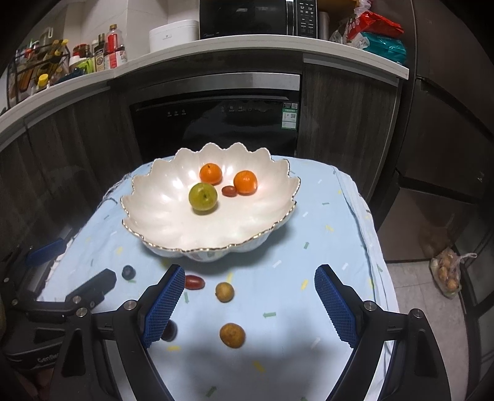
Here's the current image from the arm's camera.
What is the depth value of the scalloped white bowl? Answer: Looks like 30.5 cm.
width of the green fruit? Answer: That'd be about 4.8 cm.
Along the viewing direction, how far away is the green fruit? Answer: 29.2 cm or so.
